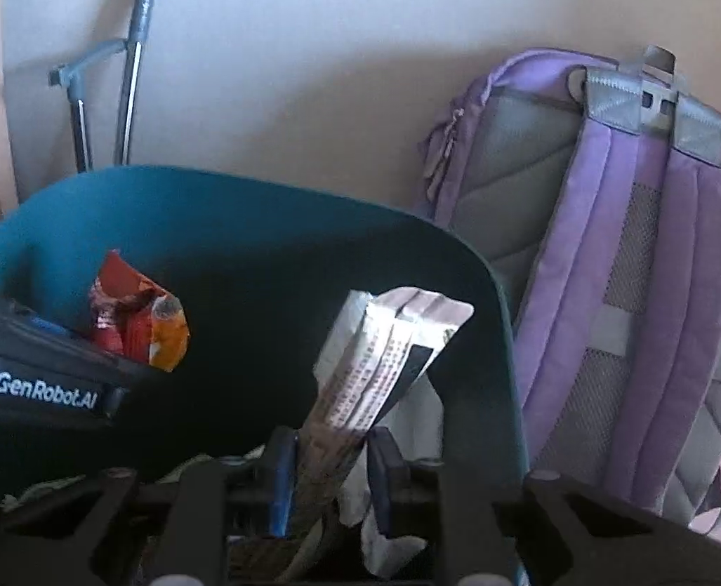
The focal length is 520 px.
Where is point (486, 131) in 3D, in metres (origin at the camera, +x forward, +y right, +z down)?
(0.382, 0.098, -0.125)

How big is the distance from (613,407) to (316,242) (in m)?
0.271

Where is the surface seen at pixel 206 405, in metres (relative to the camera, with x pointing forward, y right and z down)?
(0.349, -0.108, 0.079)

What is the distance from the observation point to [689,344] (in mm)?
335

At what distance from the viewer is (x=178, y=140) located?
52.6 centimetres

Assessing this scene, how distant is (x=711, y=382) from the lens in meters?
0.354

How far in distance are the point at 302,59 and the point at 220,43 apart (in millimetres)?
85

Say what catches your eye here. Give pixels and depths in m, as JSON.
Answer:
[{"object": "folded printed packet", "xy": [380, 358], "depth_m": 0.124}, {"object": "purple backpack", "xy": [639, 260], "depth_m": 0.359}]

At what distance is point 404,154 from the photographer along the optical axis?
496 millimetres

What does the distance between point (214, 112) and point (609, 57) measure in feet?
1.286

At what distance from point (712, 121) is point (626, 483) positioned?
0.305 m

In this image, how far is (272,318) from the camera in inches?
12.05

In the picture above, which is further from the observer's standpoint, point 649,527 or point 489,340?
point 489,340

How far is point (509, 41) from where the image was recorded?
417 millimetres

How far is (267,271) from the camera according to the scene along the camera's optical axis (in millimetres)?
289

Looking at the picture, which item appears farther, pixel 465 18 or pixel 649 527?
pixel 465 18

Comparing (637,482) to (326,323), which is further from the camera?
(637,482)

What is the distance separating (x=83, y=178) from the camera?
233 mm
